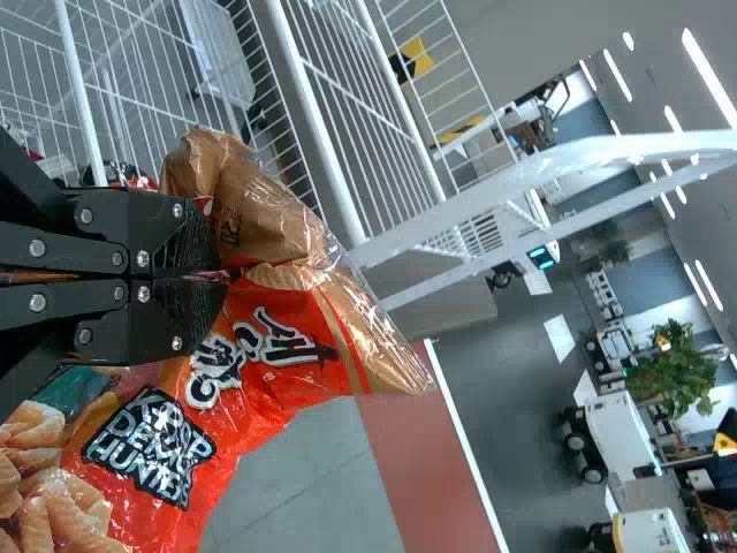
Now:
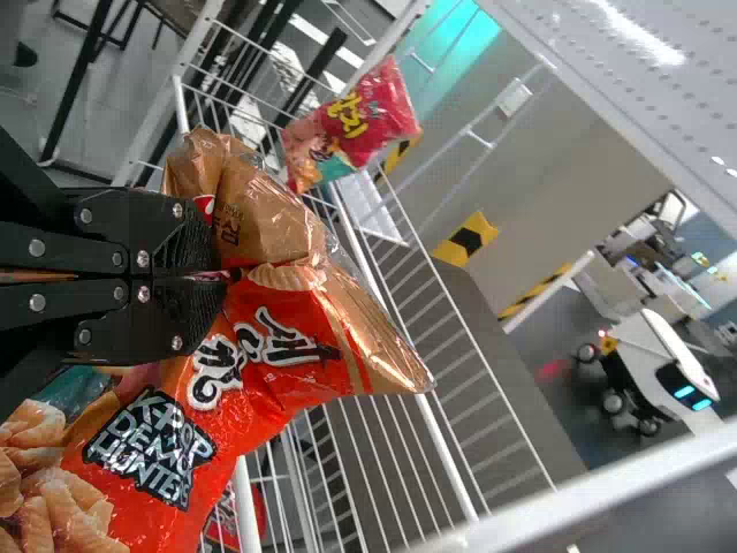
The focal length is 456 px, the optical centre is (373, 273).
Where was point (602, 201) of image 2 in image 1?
[483, 82]
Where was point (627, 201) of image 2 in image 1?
[504, 86]
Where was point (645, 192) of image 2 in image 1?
[521, 82]
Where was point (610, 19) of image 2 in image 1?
out of view
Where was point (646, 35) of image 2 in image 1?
out of view
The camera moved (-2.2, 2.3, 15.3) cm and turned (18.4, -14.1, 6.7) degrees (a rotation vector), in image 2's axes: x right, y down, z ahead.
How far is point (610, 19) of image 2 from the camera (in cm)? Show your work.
In image 1: out of view, so can't triangulate
Depth by eye: about 46.8 cm
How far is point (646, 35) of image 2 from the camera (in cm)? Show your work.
In image 1: out of view, so can't triangulate
Depth by eye: about 44.0 cm
